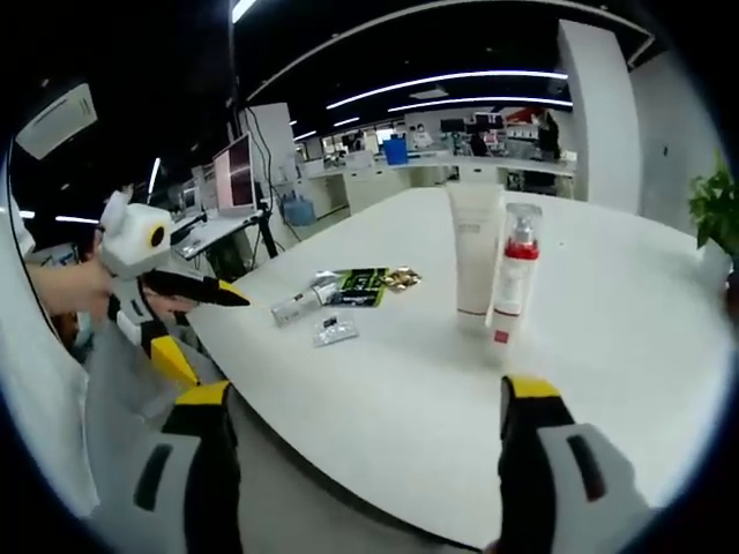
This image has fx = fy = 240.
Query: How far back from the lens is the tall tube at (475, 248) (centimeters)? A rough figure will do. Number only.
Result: 24
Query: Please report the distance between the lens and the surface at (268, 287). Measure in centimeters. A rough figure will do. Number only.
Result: 51
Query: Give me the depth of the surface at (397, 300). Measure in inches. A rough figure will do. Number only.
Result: 15
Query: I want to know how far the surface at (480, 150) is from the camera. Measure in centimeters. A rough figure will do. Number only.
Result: 348
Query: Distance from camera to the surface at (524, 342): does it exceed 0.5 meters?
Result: No
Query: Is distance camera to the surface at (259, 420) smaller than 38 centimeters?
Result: Yes
